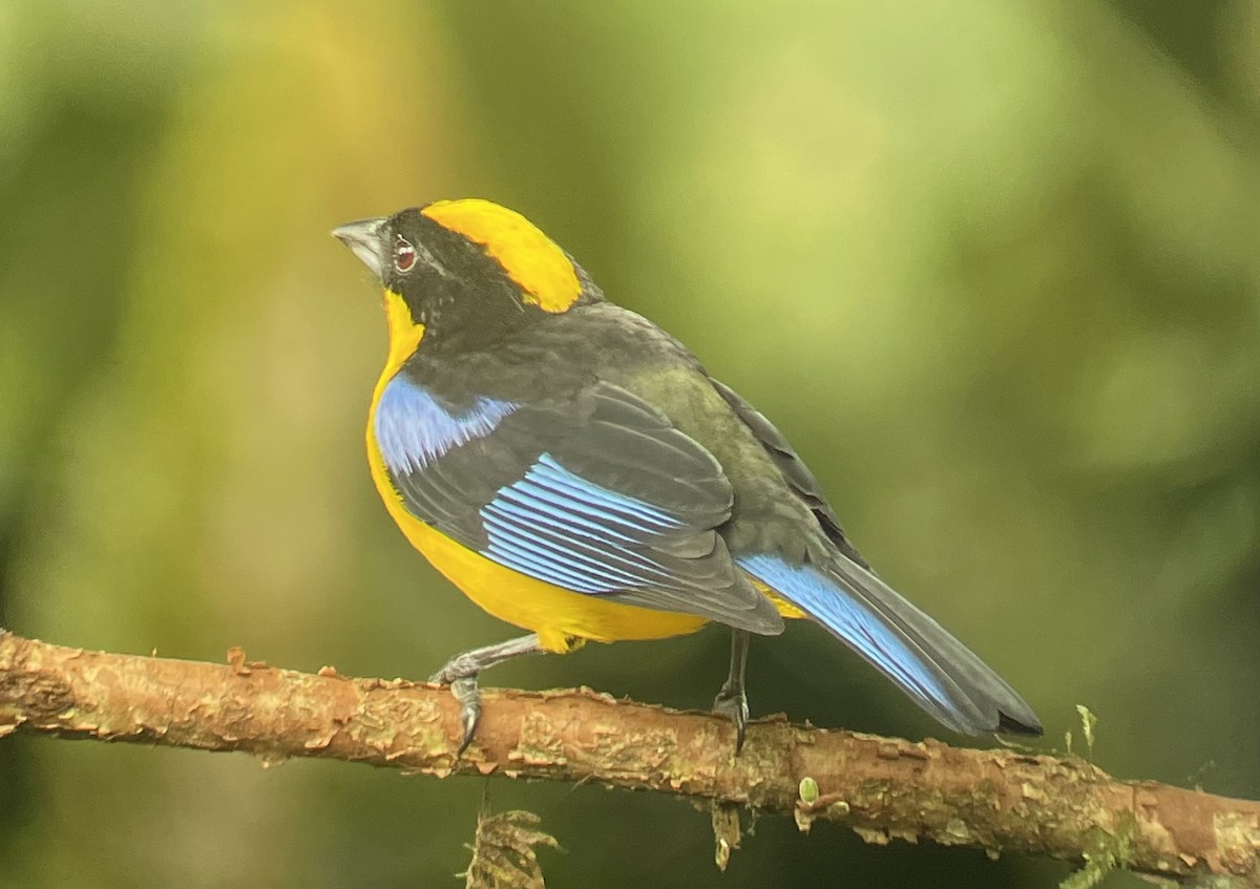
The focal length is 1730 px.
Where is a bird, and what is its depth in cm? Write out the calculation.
Position in the image: (610, 474)
Opposite edges: (333, 233), (1038, 732)
Span in the image = √((1038 − 333)² + (732 − 233)²) = 864 px
Physical span ≈ 16.5 cm
Depth = focal length × physical span / span in the image = 1730 × 16.5 / 864 = 33.0 cm
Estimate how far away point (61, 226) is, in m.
0.371
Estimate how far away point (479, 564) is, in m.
0.332
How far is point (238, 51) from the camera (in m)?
0.371
